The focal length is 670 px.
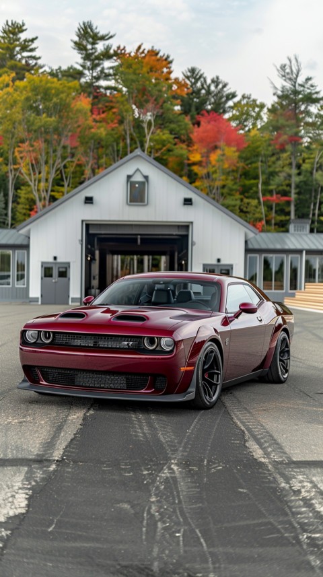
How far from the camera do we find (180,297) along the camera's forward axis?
25.2 feet

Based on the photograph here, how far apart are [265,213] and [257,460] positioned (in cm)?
6098

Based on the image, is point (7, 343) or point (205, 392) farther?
point (7, 343)

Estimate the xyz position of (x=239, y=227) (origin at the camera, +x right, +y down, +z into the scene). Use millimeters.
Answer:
(4117, -3216, 35375)

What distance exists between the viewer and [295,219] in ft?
142

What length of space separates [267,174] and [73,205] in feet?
105

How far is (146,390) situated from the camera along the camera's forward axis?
20.6ft

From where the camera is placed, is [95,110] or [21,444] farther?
[95,110]

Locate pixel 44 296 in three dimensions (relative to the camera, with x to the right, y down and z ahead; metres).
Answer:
(-6.06, 0.42, 34.75)

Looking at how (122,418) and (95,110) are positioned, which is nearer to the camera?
(122,418)

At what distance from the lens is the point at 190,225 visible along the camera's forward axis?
3494 centimetres

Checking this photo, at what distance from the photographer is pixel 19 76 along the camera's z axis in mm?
69125

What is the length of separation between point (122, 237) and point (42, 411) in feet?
104

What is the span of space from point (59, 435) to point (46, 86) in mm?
44452

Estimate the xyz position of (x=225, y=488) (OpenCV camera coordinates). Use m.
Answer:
(0.39, 1.23, 4.15)

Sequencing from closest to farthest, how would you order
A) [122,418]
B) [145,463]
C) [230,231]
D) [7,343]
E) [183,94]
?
1. [145,463]
2. [122,418]
3. [7,343]
4. [230,231]
5. [183,94]

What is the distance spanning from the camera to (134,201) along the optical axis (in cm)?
3459

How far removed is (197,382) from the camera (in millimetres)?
6434

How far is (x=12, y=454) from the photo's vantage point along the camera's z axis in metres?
4.90

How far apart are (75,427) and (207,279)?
2.79 m

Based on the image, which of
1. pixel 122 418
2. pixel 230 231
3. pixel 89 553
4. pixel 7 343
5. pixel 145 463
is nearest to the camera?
pixel 89 553

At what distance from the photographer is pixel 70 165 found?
194 ft

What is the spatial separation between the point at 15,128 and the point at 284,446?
158ft
